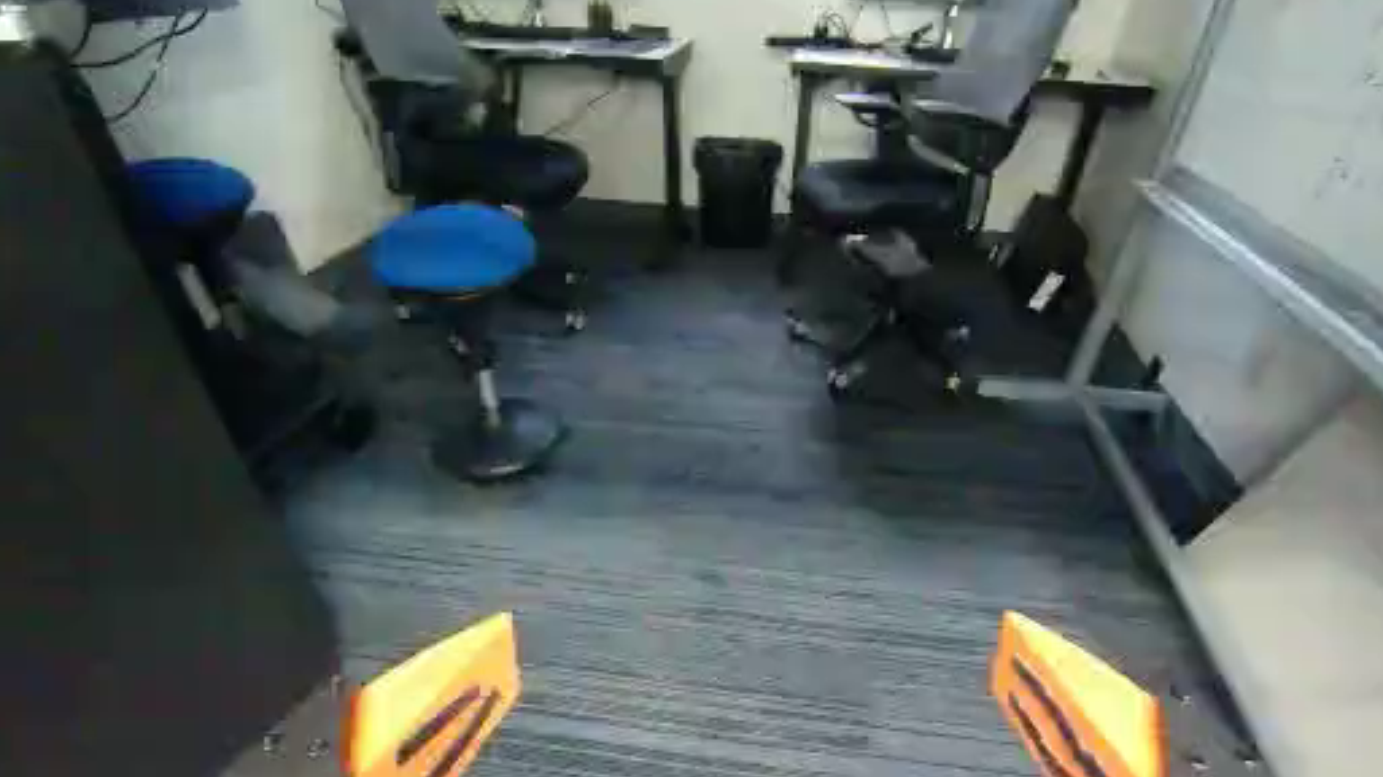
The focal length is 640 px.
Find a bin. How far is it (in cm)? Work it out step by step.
Pixel: (737, 190)
Edge pixels: (699, 191), (772, 195)
Apparent span = √((772 − 699)² + (195 − 191)²) = 73 px
True span ≈ 31.9 cm
Distance = focal length × true span ÷ apparent span = 640 × 31.9 ÷ 73 = 279.7 cm
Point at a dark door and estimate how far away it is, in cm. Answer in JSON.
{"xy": [57, 540], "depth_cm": 56.4}
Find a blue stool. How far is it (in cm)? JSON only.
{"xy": [451, 246], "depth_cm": 131.3}
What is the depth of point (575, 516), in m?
1.517
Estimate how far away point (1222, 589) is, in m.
1.294
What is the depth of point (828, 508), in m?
1.576
